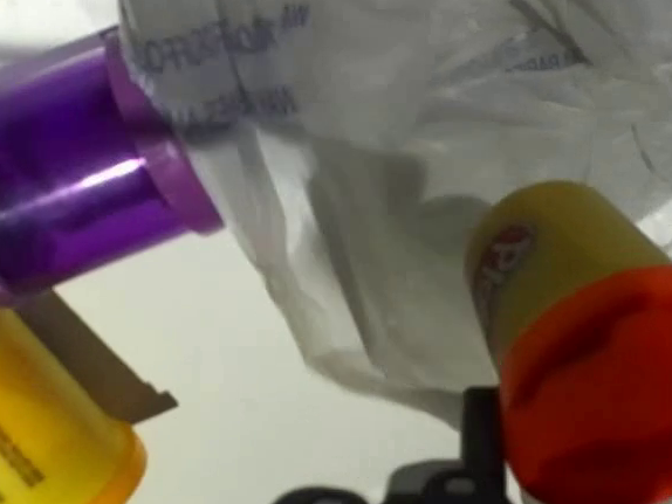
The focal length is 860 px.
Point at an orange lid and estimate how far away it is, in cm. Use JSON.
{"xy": [636, 368], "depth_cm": 14.4}
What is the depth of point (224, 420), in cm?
28.2
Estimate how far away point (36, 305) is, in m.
0.240
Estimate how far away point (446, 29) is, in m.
0.216
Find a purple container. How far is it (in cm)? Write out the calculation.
Position in the image: (48, 175)
Endpoints: (7, 70), (85, 271)
Apparent size = sqrt((85 - 7)^2 + (271 - 70)^2) = 216 px
Physical size: about 4.7 cm
Depth = focal length * physical size / apparent size = 860 * 4.7 / 216 = 18.7 cm
